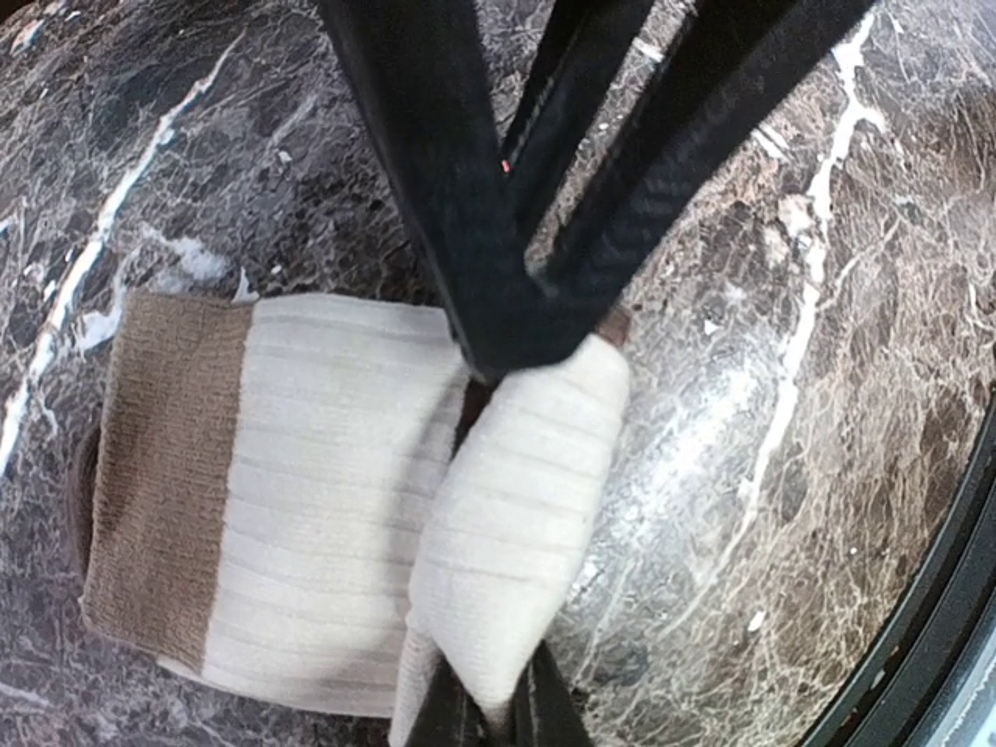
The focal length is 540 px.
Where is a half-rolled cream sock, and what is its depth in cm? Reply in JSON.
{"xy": [506, 536], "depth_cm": 7.9}
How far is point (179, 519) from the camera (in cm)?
8.5
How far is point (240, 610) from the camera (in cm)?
8.4
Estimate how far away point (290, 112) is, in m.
0.115
